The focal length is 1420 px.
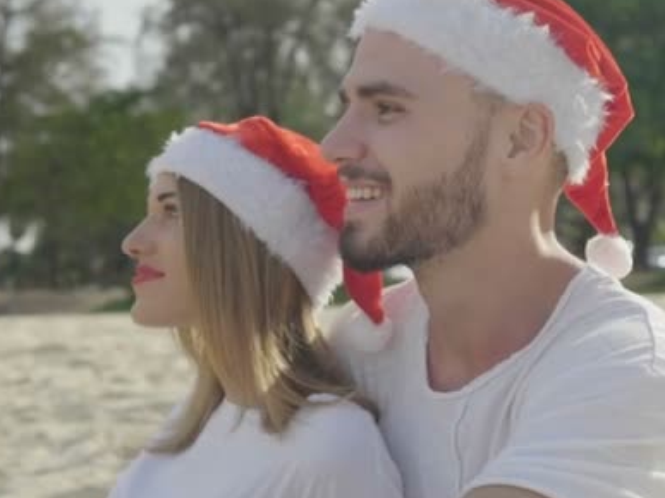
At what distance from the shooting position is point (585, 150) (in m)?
2.47

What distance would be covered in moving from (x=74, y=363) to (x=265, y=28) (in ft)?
81.4

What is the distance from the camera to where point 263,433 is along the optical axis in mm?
2715

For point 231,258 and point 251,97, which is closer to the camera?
point 231,258

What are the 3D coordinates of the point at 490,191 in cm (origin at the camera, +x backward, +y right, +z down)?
(-239, 27, -10)

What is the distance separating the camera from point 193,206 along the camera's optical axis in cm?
294

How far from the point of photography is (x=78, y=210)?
2722cm

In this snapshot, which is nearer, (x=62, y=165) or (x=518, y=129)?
(x=518, y=129)

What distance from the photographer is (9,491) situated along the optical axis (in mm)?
4765

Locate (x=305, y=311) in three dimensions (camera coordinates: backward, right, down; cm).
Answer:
(-290, -6, 13)

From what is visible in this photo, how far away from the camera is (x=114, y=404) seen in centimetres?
634

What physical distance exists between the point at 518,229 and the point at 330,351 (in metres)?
0.61

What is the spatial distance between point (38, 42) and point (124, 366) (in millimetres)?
24752

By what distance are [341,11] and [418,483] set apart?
29721 mm

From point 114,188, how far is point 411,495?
24.7 metres

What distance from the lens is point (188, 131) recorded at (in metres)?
3.11

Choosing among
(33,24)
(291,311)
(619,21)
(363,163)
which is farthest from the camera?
(33,24)

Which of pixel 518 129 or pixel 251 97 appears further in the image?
pixel 251 97

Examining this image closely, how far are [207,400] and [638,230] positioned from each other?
95.6ft

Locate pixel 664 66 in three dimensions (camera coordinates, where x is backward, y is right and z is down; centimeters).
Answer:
(-2499, 582, -321)

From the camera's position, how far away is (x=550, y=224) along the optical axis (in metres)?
2.52

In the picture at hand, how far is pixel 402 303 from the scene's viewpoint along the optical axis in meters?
2.87

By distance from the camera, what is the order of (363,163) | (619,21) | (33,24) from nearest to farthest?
(363,163) < (619,21) < (33,24)
